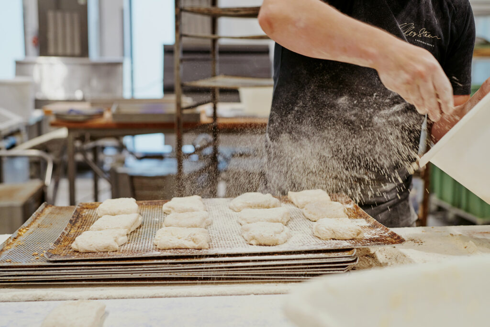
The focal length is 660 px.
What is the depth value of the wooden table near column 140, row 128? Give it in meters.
roughly 2.633 meters
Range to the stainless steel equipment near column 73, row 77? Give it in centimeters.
roughly 440.1 centimeters
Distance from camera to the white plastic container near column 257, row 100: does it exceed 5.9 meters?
no
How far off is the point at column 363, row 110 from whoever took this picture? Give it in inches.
roughly 64.0 inches
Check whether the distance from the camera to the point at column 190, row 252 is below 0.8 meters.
no
